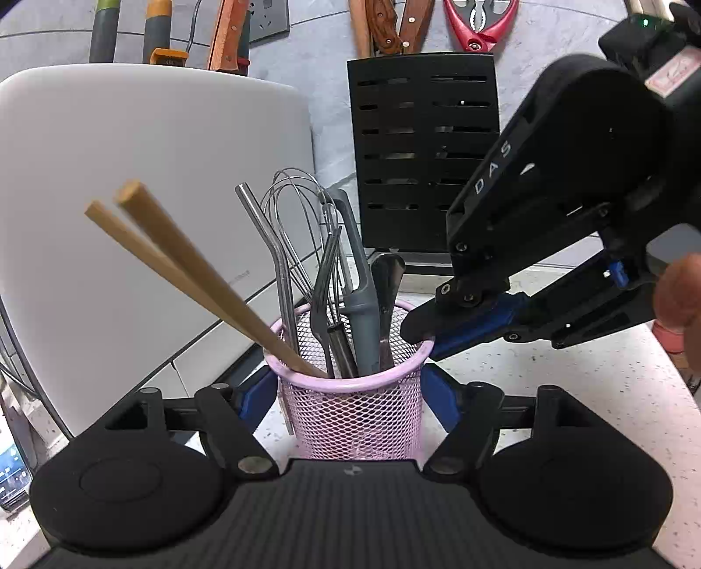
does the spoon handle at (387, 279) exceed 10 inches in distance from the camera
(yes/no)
no
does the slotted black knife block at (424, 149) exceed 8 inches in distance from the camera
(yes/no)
yes
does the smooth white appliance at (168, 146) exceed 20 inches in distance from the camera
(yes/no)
no
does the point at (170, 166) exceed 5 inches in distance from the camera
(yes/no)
yes
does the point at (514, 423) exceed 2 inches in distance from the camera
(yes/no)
yes
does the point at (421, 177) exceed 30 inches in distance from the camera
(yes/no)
no
